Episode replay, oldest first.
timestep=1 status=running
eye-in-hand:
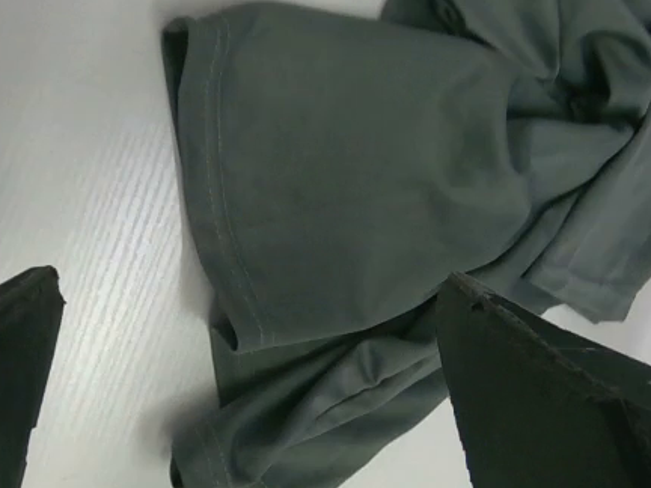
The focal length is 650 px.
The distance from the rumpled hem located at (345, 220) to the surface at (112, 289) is 12 centimeters.
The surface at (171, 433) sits 30 centimeters from the camera.
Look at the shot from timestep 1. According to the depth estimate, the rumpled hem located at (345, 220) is 32 centimeters from the camera.
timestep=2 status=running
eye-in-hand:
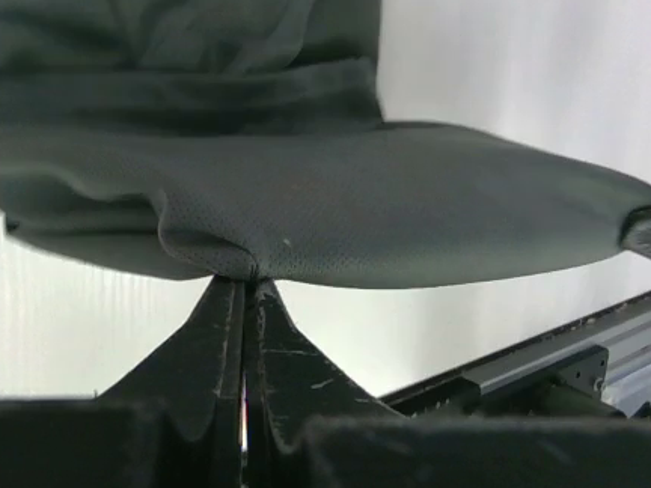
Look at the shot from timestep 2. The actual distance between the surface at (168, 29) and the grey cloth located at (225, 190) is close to 16 centimeters.
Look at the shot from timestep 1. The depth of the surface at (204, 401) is 30 centimeters.
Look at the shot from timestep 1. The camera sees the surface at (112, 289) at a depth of 26 centimeters.
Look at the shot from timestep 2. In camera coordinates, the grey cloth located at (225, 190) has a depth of 15 centimeters.
